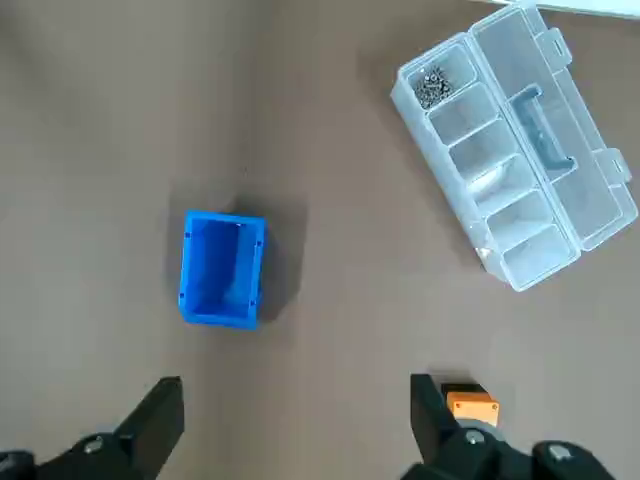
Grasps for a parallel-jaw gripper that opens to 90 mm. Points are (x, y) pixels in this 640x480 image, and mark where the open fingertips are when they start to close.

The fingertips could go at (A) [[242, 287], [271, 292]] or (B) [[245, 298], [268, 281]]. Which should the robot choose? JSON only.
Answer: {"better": "A", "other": "off_balance"}

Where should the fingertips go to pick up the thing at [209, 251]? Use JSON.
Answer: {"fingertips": [[249, 259], [271, 261]]}

